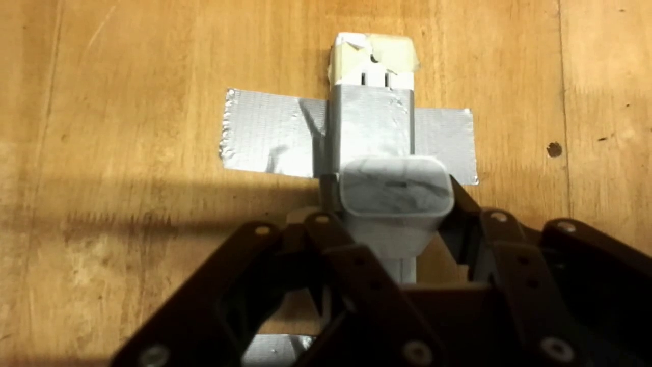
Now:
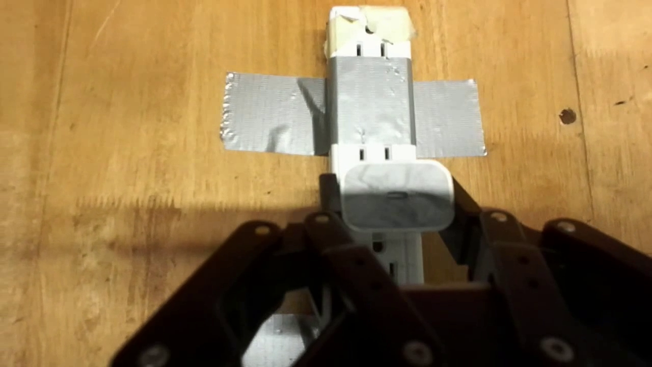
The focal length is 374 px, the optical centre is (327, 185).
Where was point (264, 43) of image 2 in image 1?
[266, 60]
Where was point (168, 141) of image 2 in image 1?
[165, 157]
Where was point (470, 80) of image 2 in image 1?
[466, 110]
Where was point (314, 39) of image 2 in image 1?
[317, 59]
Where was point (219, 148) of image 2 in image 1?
[218, 166]
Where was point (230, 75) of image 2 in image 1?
[231, 92]
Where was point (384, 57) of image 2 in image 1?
[388, 87]
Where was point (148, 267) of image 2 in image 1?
[142, 285]
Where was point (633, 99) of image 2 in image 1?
[614, 135]
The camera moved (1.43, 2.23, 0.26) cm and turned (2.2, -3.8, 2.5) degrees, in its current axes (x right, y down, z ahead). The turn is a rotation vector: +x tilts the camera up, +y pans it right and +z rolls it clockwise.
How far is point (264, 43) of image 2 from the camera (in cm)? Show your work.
In image 1: (266, 60)
Lens distortion: small
Without the rotation = (266, 60) rotated by (-2.2, 3.8, -2.5) degrees = (287, 79)
Parallax in y = 79 - 43 = 36 px
Pixels from centre = 79 - 185 = -106 px
Depth = (focal length * move down - pixels from centre * move ahead) / parallax = (374 * 2.23 - (-106) * 0.26) / 36 = (834.02 - (-27.56)) / 36 = 861.58 / 36 = 23.9 cm
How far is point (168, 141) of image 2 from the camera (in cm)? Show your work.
In image 1: (165, 157)
Lens distortion: small
Without the rotation = (165, 157) rotated by (-2.2, 3.8, -2.5) degrees = (193, 178)
Parallax in y = 178 - 141 = 37 px
Pixels from centre = 178 - 185 = -7 px
Depth = (focal length * move down - pixels from centre * move ahead) / parallax = (374 * 2.23 - (-7) * 0.26) / 37 = (834.02 - (-1.82)) / 37 = 835.84 / 37 = 22.6 cm
